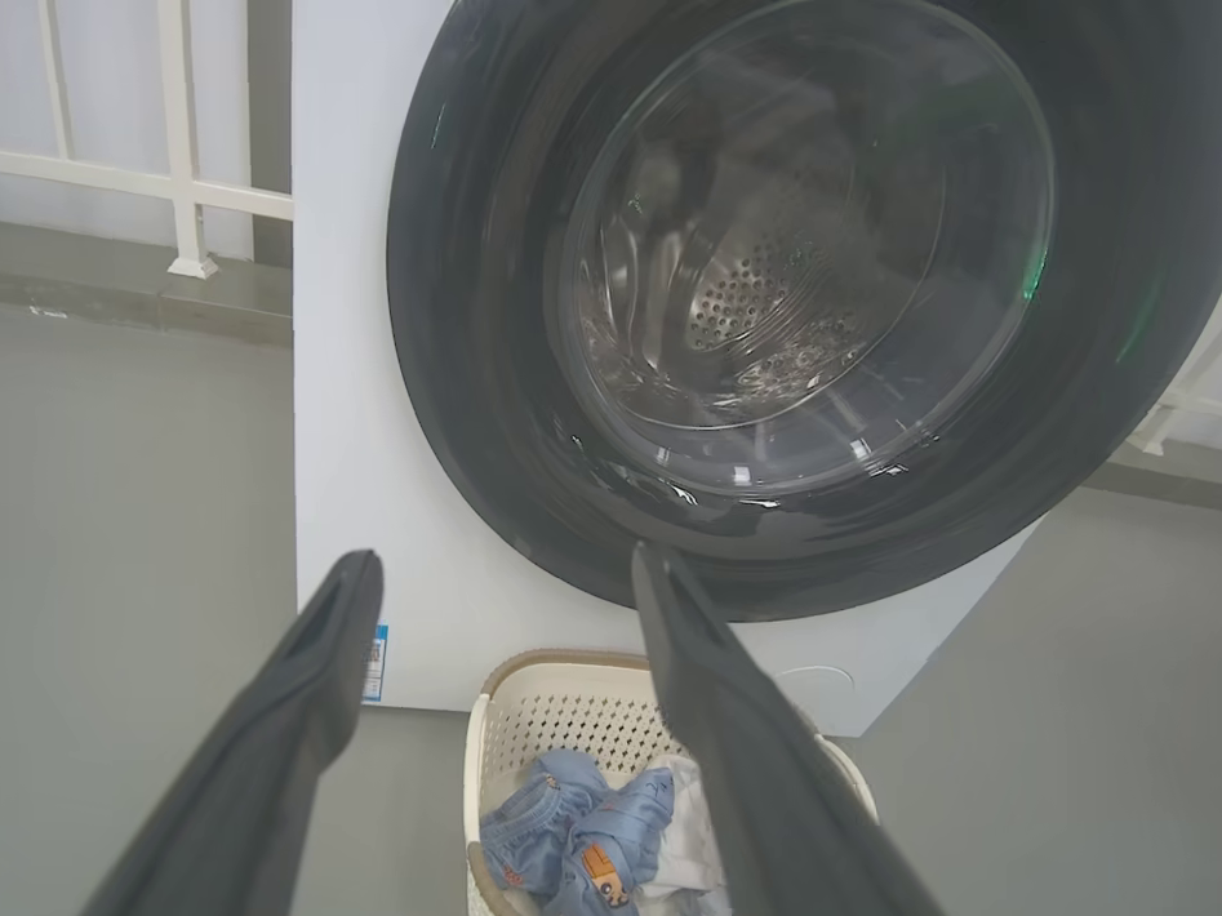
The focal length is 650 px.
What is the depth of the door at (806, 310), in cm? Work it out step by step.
True size ≈ 46.8 cm
Edges: (389, 310), (1208, 310)
Size in the image = 1208 - 389 = 819 px
Distance from the camera = focal length × true size / size in the image = 650 × 46.8 / 819 = 37.1 cm
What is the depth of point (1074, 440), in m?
0.409
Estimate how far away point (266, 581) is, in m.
0.704
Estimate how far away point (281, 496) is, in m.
0.823
